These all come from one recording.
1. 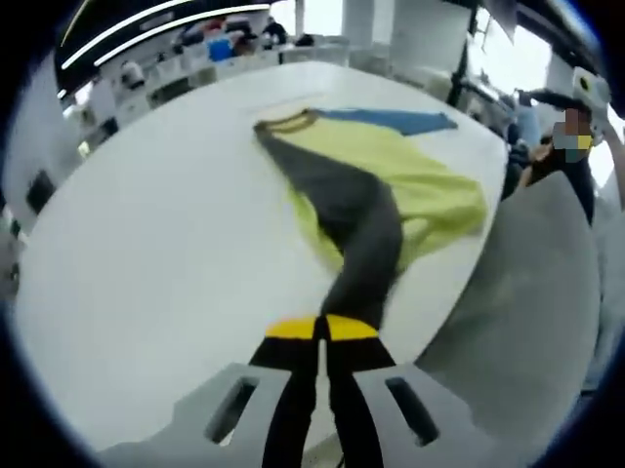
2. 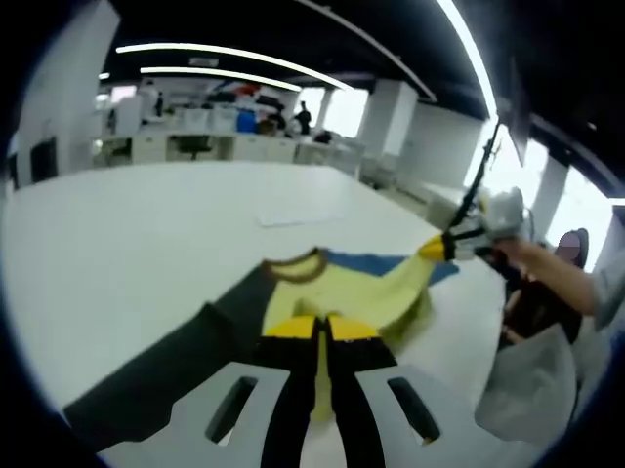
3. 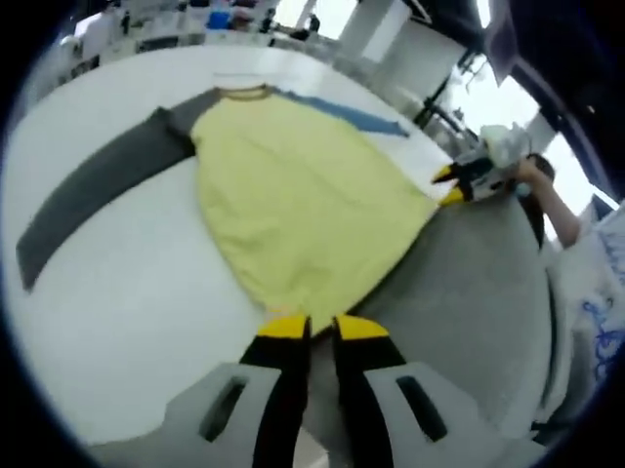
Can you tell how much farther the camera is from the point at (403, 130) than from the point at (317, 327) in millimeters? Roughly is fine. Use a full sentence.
With the point at (317, 327) set to zero depth, the point at (403, 130) sits at 443 mm.
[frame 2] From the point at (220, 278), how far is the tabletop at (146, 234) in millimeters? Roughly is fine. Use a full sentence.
In the real scene, the point at (220, 278) and the tabletop at (146, 234) are separated by 210 mm, point to point.
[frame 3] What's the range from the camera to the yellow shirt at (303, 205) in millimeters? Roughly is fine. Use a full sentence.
The distance from the camera to the yellow shirt at (303, 205) is 231 mm.
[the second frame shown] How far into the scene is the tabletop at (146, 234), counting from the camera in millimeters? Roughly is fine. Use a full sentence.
The tabletop at (146, 234) is at a depth of 323 mm.
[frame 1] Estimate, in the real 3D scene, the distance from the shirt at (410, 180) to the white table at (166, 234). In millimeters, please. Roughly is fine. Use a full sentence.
As the crow flies, the shirt at (410, 180) to the white table at (166, 234) is 361 mm.
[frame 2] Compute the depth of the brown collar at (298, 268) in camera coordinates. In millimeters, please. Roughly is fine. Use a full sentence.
From where the picture was taken, the brown collar at (298, 268) is about 381 mm away.
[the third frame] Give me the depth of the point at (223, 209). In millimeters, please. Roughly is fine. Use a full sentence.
The depth of the point at (223, 209) is 184 mm.
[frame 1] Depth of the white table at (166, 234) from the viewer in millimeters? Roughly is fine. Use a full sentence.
From where the picture was taken, the white table at (166, 234) is about 235 mm away.
